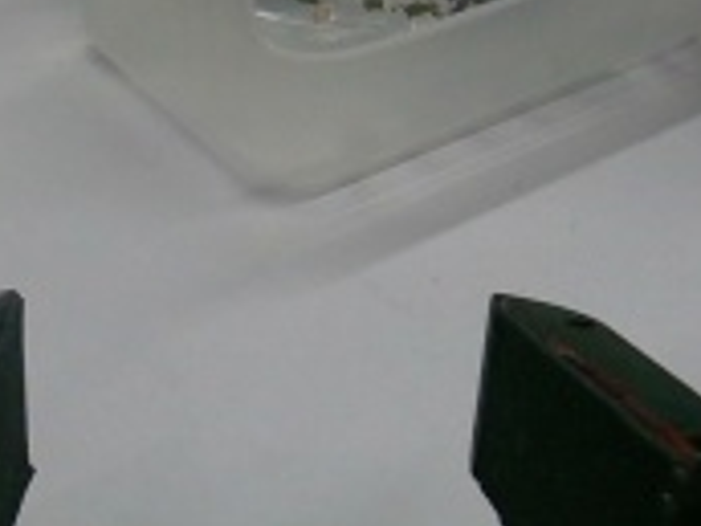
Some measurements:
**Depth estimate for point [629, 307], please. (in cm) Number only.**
25.7

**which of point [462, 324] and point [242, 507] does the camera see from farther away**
point [462, 324]

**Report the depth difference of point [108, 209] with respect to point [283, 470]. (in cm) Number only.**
5.9

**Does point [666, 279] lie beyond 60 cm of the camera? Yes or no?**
no

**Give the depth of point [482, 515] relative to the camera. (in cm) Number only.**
19.8

